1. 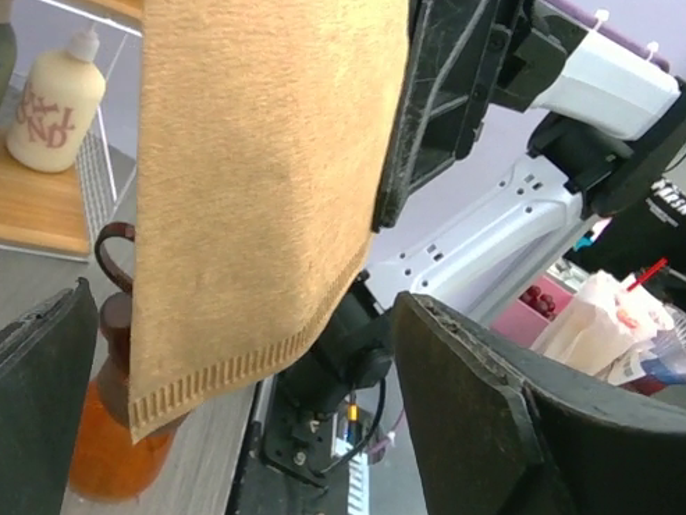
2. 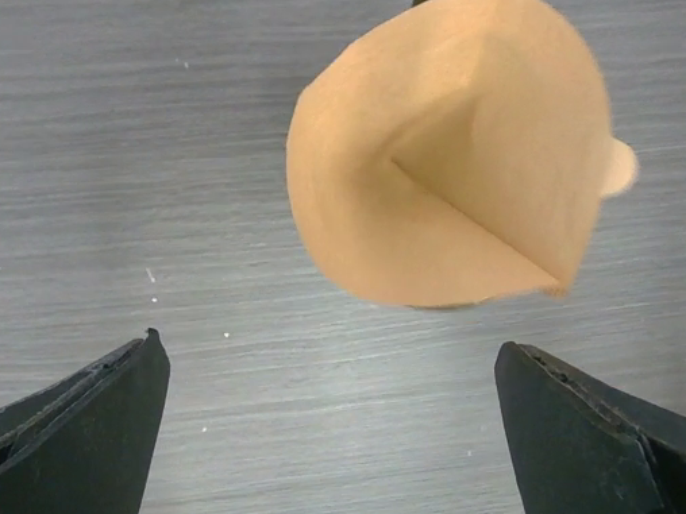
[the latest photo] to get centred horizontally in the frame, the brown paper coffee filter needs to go left.
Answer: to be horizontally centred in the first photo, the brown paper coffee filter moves right.
